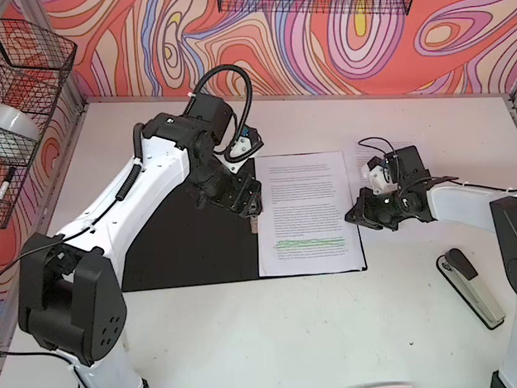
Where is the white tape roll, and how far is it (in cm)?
(27, 125), 75.5 cm
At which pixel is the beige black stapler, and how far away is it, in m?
(453, 262), 0.897 m
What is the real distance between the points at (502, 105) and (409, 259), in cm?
56.2
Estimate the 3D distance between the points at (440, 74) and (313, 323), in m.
0.74
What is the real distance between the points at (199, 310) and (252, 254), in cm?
14.8
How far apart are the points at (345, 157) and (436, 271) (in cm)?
32.6
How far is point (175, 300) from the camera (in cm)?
89.2
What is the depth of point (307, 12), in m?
1.10
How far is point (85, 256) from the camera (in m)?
0.46
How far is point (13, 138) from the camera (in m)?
0.72
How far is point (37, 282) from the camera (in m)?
0.46
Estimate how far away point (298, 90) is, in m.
1.27
